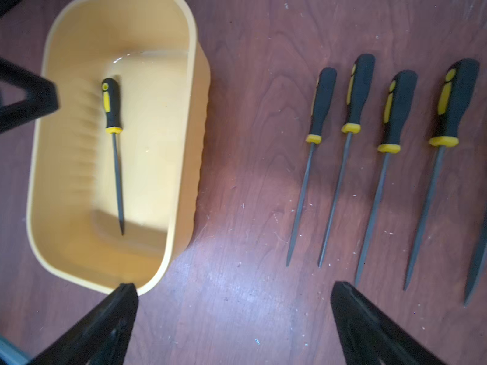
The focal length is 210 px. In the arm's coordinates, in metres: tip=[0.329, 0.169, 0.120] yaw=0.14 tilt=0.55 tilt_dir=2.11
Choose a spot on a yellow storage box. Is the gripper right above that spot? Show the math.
Yellow storage box: pixel (132, 41)
Where the gripper would land: (263, 238)
Error right in the image ≈ -0.144 m
Error up in the image ≈ 0.199 m
Image right, in the arm's axes = (cos(yaw), sin(yaw)) = (cos(0.14), sin(0.14)) = (0.990, 0.140)
Image up, in the arm's axes = (-sin(yaw), cos(yaw)) = (-0.140, 0.990)
Move = error right × image right + error up × image up = -0.144 × (0.990, 0.140) + 0.199 × (-0.140, 0.990) = (-0.170, 0.177) m
New position = tip + move = (0.329, 0.169) + (-0.170, 0.177) = (0.159, 0.346) m
Distance to move = √((-0.170)² + 0.177²) = 0.245 m
Lined up (within 0.02 m)? 0.245 ≥ 0.02, so no
